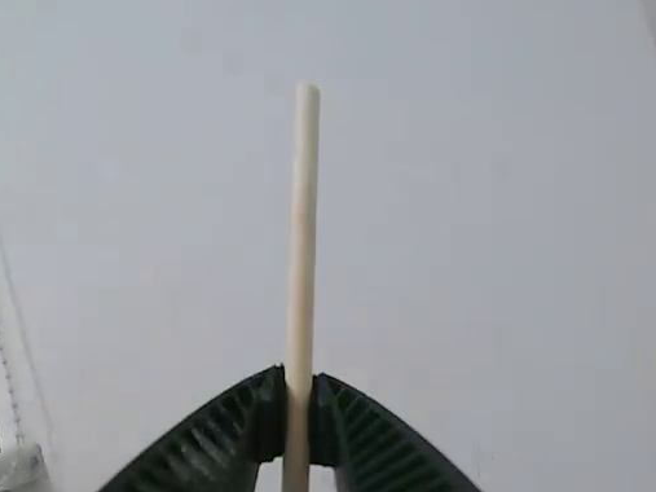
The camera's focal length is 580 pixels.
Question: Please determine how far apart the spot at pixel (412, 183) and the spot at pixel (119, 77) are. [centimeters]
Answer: about 22.5 centimeters

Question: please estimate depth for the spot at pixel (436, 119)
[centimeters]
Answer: about 32.0 centimeters

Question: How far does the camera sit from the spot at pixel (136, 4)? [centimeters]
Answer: about 40.3 centimeters

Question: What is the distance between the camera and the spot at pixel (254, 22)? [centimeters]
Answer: about 36.3 centimeters

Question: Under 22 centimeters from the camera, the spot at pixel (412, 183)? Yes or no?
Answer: no

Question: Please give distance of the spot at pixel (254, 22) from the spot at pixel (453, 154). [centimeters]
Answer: about 14.9 centimeters

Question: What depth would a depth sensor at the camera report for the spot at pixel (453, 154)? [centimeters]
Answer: about 31.7 centimeters

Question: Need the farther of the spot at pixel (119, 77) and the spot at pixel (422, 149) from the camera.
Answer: the spot at pixel (119, 77)

